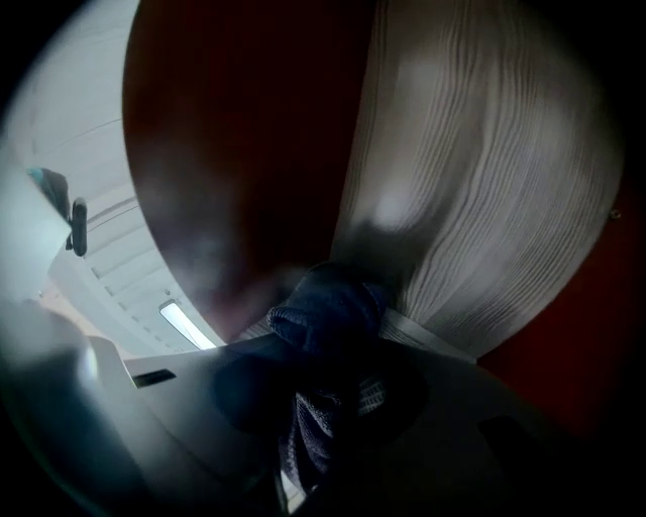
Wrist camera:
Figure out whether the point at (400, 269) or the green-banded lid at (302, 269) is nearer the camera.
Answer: No green-banded lid in view, so I can't say.
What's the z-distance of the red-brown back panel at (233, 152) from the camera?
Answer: It's about 5.0 cm away.
